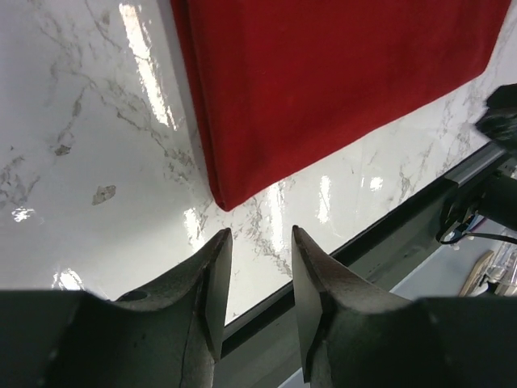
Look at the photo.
How much reach is still needed along the approach axis to get level with the red cloth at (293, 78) in cm? Just the number.

5.6

sideways move needed to align with the red cloth in cm?

right 1.6

